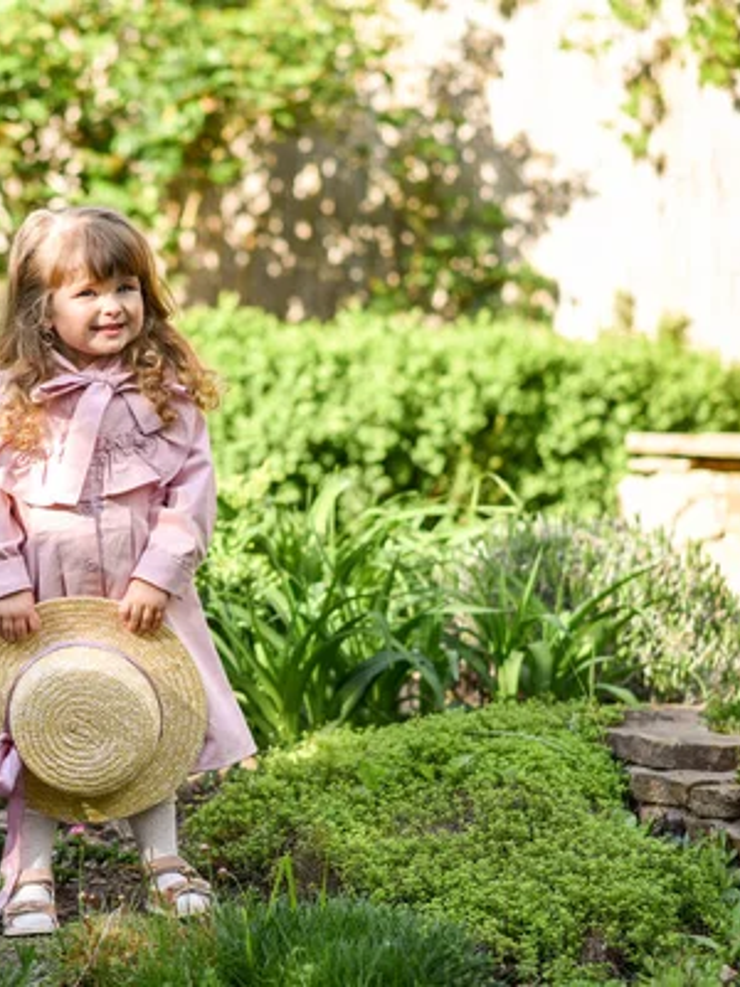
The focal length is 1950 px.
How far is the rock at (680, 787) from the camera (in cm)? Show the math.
Endpoints: (628, 776), (734, 780)
Actual size ~ 23.6 cm
Size in pixels = sqrt((734 - 628)**2 + (780 - 776)**2) = 106 px
Distance = focal length * actual size / size in pixels = 1950 * 23.6 / 106 = 434.2 cm
